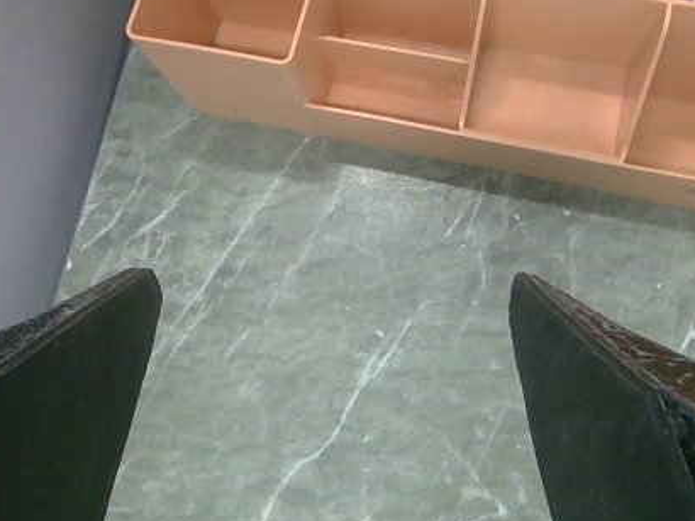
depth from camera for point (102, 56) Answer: 0.409 m
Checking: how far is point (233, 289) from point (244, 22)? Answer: 0.160 m
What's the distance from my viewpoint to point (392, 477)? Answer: 0.340 m
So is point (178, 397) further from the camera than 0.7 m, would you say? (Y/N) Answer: N
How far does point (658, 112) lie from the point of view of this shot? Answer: 0.355 m
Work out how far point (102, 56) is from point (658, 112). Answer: 0.333 m
